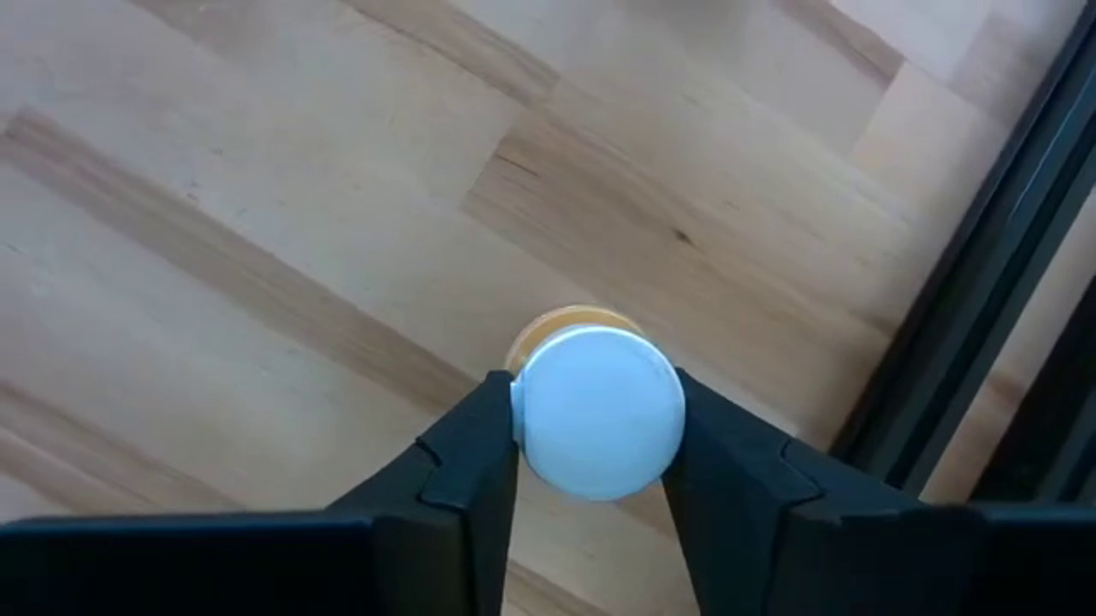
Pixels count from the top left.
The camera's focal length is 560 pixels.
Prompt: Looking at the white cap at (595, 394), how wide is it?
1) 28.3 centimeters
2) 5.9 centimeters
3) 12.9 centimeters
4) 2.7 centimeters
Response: 4) 2.7 centimeters

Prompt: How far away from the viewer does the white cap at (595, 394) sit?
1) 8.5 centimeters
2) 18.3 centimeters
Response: 1) 8.5 centimeters

